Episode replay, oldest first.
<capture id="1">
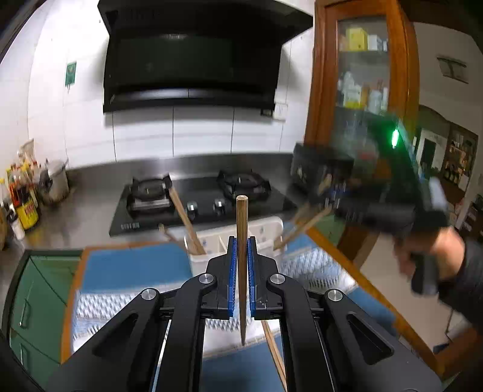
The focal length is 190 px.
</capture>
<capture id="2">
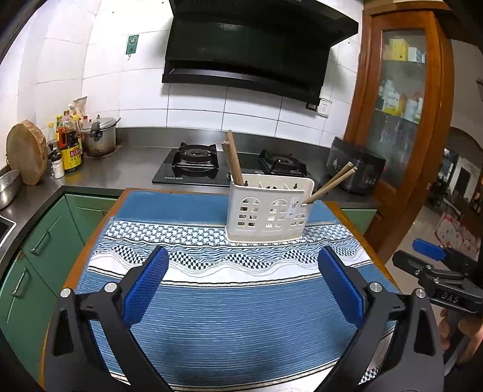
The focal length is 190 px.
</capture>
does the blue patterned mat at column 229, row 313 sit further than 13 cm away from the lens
yes
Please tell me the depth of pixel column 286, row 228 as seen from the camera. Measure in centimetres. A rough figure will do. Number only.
42
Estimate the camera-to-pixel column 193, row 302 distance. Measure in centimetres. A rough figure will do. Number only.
27
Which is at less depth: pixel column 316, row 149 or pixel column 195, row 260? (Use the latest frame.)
pixel column 195, row 260
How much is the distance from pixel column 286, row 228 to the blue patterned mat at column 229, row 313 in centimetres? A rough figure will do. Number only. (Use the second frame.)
23
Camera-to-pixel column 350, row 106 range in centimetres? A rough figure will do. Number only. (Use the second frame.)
104
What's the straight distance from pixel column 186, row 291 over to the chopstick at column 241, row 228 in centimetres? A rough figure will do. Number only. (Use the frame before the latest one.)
5
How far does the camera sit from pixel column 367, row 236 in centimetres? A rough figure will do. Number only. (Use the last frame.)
92
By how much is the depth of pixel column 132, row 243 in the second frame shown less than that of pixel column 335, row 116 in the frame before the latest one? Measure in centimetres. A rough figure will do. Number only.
64
